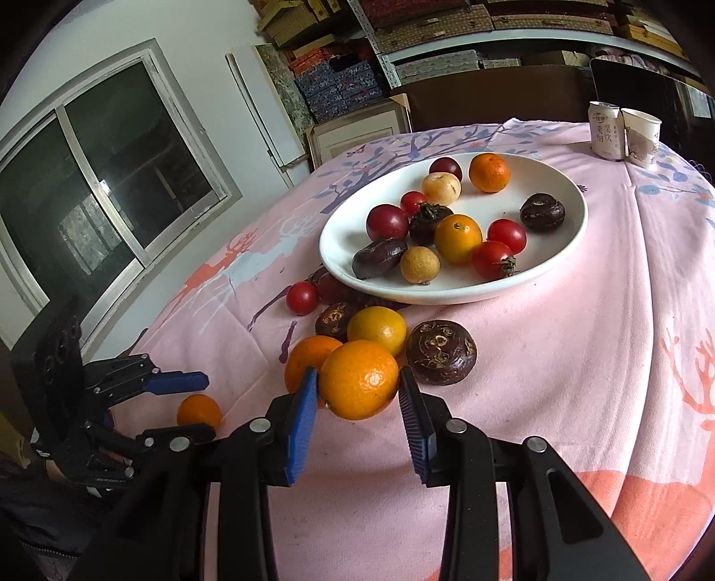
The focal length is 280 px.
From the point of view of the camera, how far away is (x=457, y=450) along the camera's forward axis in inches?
2.75

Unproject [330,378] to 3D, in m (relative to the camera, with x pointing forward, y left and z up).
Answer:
(0.109, 0.012, -0.030)

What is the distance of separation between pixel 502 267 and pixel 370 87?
1480 mm

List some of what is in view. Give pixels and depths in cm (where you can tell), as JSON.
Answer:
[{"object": "water chestnut", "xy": [442, 352]}, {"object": "mandarin", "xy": [357, 380], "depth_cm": 10.7}, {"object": "white plate", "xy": [339, 242], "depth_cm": 26.9}, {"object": "paper cup", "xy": [641, 134]}, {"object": "window", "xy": [89, 179]}, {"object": "drink can", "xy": [605, 130]}]

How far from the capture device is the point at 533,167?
23.0 centimetres

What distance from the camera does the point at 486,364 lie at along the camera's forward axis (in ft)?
0.487

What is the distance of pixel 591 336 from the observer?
124 millimetres

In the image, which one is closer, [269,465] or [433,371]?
[269,465]

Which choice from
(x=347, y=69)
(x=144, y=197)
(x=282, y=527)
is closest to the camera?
(x=282, y=527)

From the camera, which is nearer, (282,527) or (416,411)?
(416,411)

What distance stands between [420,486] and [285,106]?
1.791 metres

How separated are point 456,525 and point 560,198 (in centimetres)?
26.8

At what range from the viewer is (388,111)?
1.065 m

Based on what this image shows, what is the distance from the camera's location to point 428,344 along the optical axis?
0.490 ft

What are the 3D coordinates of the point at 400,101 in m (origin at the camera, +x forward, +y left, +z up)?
(1.003, -0.186, 0.932)

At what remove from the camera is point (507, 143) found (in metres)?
0.376

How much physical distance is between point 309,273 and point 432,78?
1.196 m

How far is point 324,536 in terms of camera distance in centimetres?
10.4
